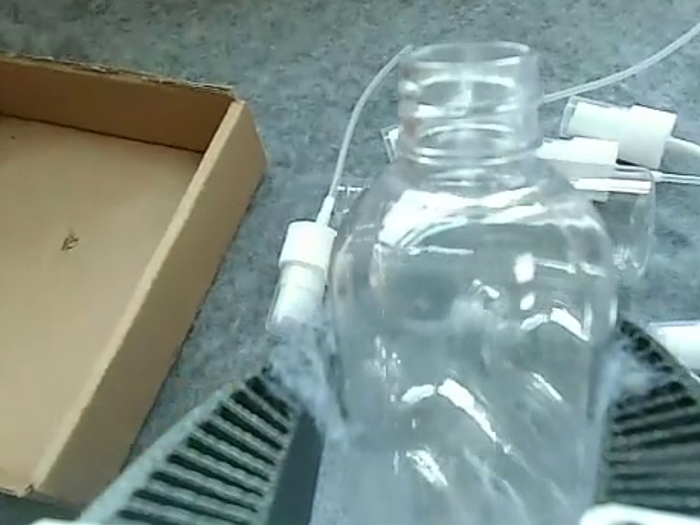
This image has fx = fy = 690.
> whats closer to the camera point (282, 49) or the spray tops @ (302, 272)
spray tops @ (302, 272)
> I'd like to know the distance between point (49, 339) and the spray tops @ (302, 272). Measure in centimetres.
10.4
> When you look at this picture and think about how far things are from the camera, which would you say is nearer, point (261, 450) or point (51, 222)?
point (261, 450)
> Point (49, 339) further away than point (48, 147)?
No
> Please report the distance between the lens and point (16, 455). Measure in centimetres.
25.1
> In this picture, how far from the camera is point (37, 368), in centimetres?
26.7
